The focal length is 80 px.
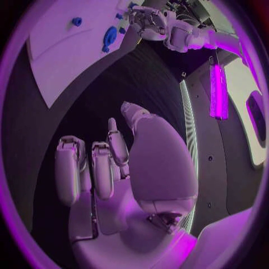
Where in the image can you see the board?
[62,56]

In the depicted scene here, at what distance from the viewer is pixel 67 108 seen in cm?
20.7

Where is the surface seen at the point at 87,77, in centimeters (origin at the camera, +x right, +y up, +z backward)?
(-17.0, 17.5, -22.3)

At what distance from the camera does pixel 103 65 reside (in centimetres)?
30.0

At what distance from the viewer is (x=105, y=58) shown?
25.8 cm

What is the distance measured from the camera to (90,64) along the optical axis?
0.192 metres

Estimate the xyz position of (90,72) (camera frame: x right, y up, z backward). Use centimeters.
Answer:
(-16.0, 19.1, -22.6)

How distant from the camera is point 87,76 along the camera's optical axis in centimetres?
22.2

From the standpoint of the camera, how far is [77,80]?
0.591 ft

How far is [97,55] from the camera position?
19.4cm

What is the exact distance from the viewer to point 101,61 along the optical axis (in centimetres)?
25.2
